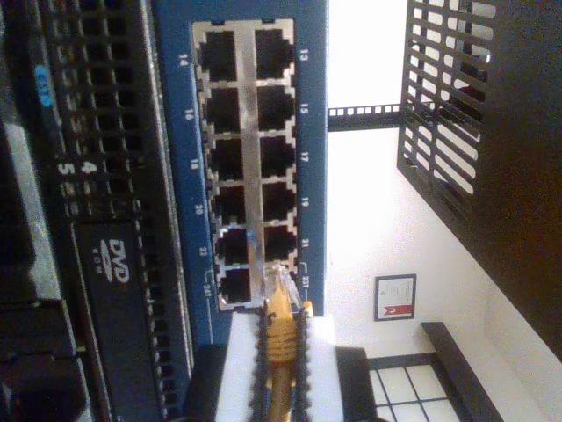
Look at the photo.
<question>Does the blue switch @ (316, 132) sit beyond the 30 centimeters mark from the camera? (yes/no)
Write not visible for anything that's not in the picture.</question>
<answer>no</answer>
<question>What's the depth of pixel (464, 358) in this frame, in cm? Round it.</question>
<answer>341 centimeters</answer>
